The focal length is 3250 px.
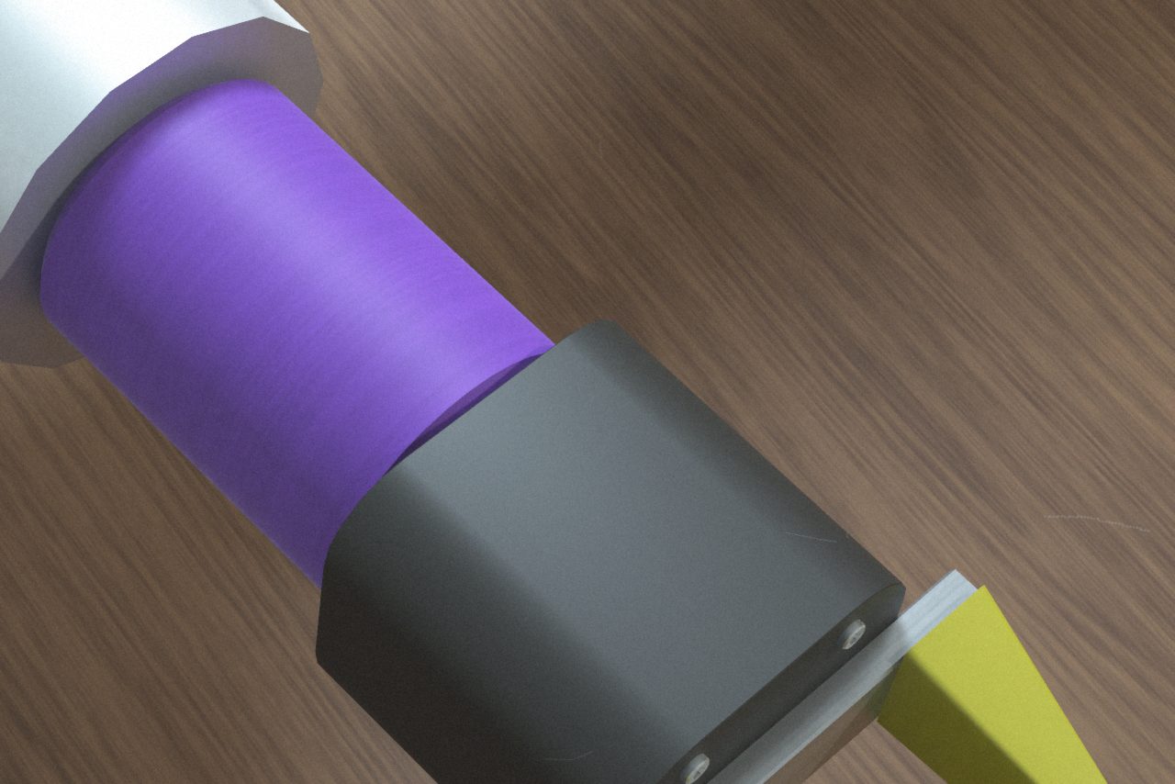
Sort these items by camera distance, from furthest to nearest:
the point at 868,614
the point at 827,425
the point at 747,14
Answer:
the point at 747,14
the point at 827,425
the point at 868,614

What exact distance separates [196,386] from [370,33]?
8.76 inches

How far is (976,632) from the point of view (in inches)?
19.83

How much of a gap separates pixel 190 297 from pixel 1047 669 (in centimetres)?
20.3

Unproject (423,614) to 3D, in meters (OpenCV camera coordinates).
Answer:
(-0.024, 0.033, 0.483)

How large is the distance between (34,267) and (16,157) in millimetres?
25

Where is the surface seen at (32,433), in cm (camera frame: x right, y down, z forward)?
(-11.2, 0.8, 65.7)

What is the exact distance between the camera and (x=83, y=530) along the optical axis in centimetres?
64.4

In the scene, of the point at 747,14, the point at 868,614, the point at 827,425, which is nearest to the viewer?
the point at 868,614

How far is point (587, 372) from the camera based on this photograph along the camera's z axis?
0.501m

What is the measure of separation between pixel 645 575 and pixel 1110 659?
17.5 centimetres

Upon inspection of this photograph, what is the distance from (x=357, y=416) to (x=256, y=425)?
1.8cm

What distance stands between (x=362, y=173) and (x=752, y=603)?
10.3 cm

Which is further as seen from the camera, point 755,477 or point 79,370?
point 79,370

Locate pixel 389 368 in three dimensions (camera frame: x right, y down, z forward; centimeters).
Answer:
(-3.0, -0.4, 50.0)

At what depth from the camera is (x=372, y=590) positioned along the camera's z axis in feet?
1.600

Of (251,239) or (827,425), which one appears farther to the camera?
(827,425)

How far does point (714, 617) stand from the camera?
0.480 meters

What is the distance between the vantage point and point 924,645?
1.643ft

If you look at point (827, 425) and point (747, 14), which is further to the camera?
point (747, 14)

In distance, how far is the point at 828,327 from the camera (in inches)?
26.54

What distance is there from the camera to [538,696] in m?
0.474

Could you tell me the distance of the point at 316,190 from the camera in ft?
1.697
